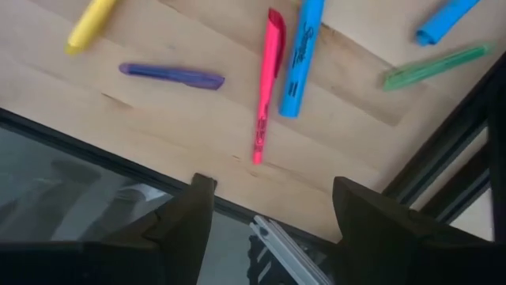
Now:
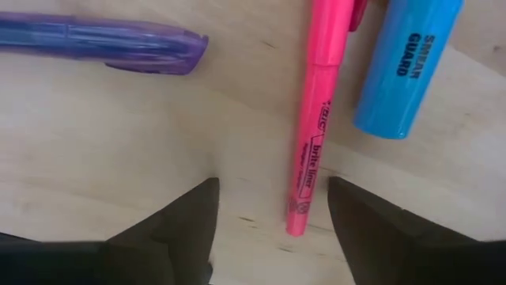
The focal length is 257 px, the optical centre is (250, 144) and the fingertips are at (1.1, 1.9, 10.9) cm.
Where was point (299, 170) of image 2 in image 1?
[257, 131]
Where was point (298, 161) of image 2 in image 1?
[257, 127]
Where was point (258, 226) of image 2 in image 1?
[241, 161]
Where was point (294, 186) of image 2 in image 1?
[255, 139]
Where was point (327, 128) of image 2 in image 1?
[268, 113]
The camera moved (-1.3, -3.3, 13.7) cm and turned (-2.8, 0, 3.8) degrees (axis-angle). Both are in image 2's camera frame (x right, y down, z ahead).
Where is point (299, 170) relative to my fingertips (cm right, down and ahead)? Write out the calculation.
Same point in image 1: (257, 131)
Lens distortion: small
Corrected for the turn = (257, 131) rotated by (2.8, 0, -3.8) degrees = (256, 118)
Parallax in y = 118 - 170 = -52 px
Pixels from centre = 118 - 144 = -26 px
Depth = (focal length * move down - pixels from centre * move ahead) / parallax = (257 * (-3.3) - (-26) * 13.7) / (-52) = (-848.1 - (-356.2)) / (-52) = -491.9 / (-52) = 9.5 cm
Right of the camera = (x - centre x) * depth / focal length = (299 - 250) * 9.5 / 257 = 1.8 cm
Down from the camera = (y - centre y) * depth / focal length = (170 - 144) * 9.5 / 257 = 1.0 cm
Offset = (right, down, depth) - fingertips = (1.8, 1.0, 9.5) - (1.1, 1.9, 10.9) = (0.7, -0.9, -1.4) cm
Would the fingertips close on that exact spot? maybe
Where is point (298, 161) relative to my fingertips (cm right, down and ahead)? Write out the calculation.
Same point in image 1: (257, 127)
Lens distortion: small
Corrected for the turn = (257, 127) rotated by (2.8, 0, -3.8) degrees = (255, 114)
Parallax in y = 114 - 161 = -47 px
Pixels from centre = 114 - 144 = -30 px
Depth = (focal length * move down - pixels from centre * move ahead) / parallax = (257 * (-3.3) - (-30) * 13.7) / (-47) = (-848.1 - (-411)) / (-47) = -437.1 / (-47) = 9.3 cm
Right of the camera = (x - centre x) * depth / focal length = (298 - 250) * 9.3 / 257 = 1.7 cm
Down from the camera = (y - centre y) * depth / focal length = (161 - 144) * 9.3 / 257 = 0.6 cm
Offset = (right, down, depth) - fingertips = (1.7, 0.6, 9.3) - (1.1, 1.9, 10.9) = (0.6, -1.3, -1.6) cm
Would the fingertips close on that exact spot? maybe
